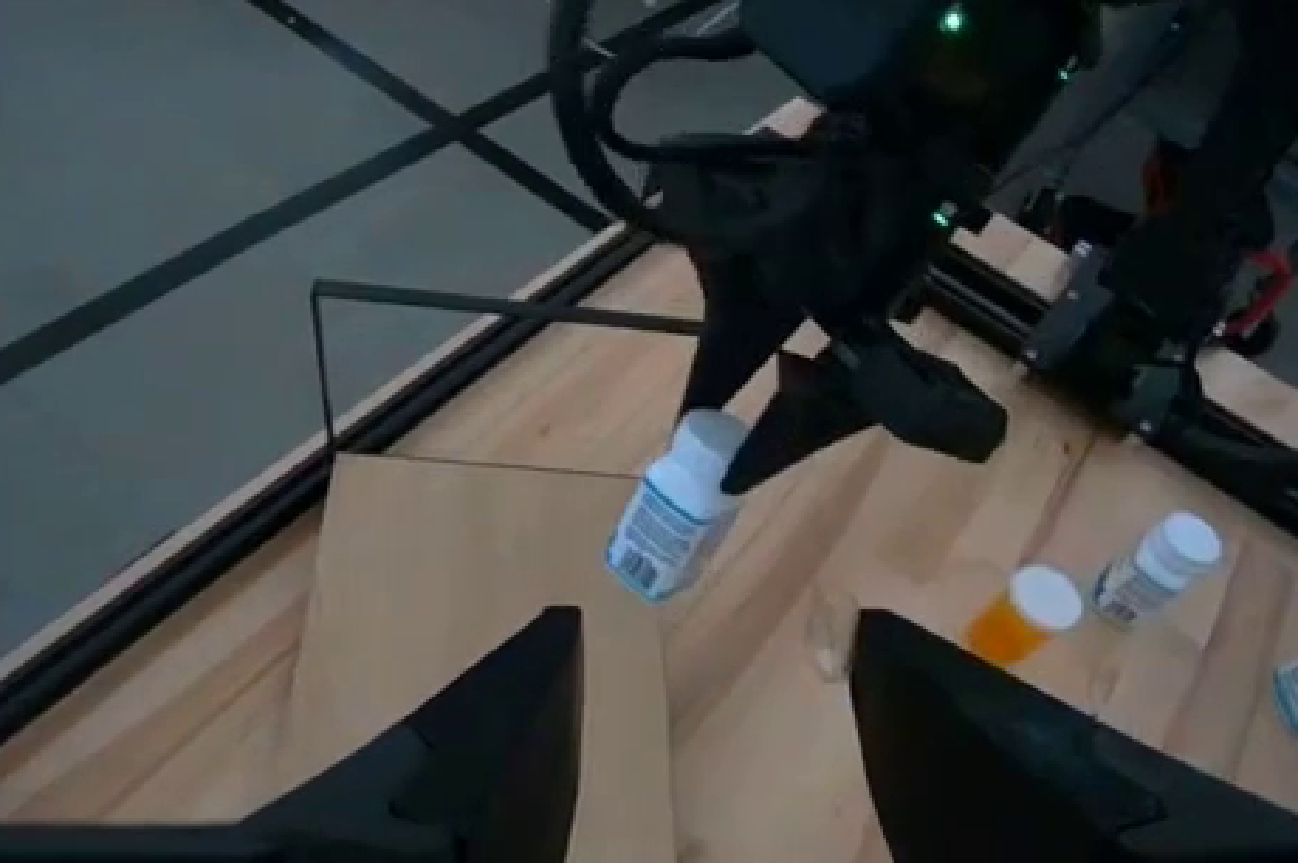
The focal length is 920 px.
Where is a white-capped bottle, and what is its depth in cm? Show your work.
Pixel: (1178, 551)
Endpoints: (1098, 614), (1210, 528)
Size in the image = sqrt((1210 - 1098)^2 + (614 - 528)^2) = 141 px
Physical size ≈ 9.4 cm
Depth = focal length * physical size / size in the image = 920 * 9.4 / 141 = 61.3 cm
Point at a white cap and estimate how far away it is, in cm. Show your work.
Pixel: (1045, 593)
Endpoints: (1019, 572), (1071, 624)
Size in the image = sqrt((1071 - 1019)^2 + (624 - 572)^2) = 74 px
Physical size ≈ 4.3 cm
Depth = focal length * physical size / size in the image = 920 * 4.3 / 74 = 53.5 cm
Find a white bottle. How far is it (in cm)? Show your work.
Pixel: (681, 514)
Endpoints: (641, 481), (730, 529)
Size in the image = sqrt((730 - 641)^2 + (529 - 481)^2) = 101 px
Physical size ≈ 4.7 cm
Depth = focal length * physical size / size in the image = 920 * 4.7 / 101 = 42.8 cm
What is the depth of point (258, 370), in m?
1.690
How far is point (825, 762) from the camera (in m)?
0.546
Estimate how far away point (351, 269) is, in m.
1.880
